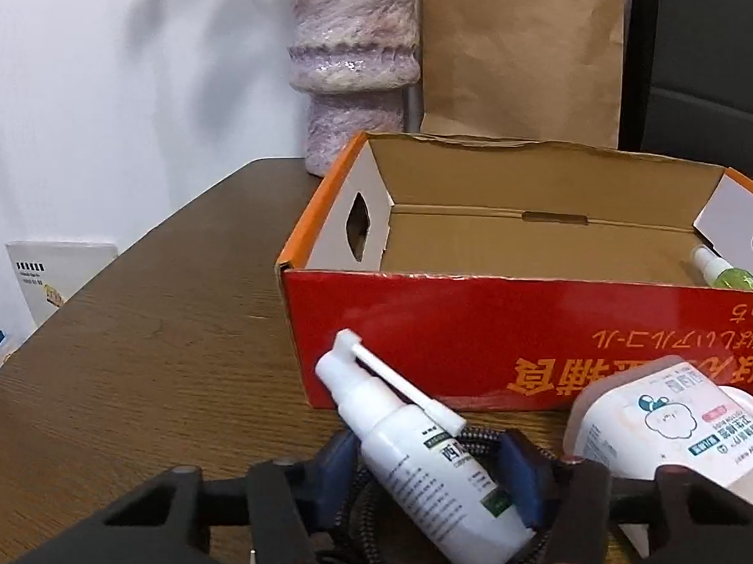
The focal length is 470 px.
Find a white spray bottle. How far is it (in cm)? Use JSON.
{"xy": [410, 449], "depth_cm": 14.1}
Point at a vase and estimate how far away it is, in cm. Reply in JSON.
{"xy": [355, 45], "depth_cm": 35.9}
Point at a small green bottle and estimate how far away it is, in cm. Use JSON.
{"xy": [720, 274], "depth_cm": 27.4}
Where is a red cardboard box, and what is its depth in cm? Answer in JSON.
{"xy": [414, 234], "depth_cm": 34.5}
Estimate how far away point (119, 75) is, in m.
0.508
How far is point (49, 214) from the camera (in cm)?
67.3
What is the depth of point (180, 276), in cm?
29.7
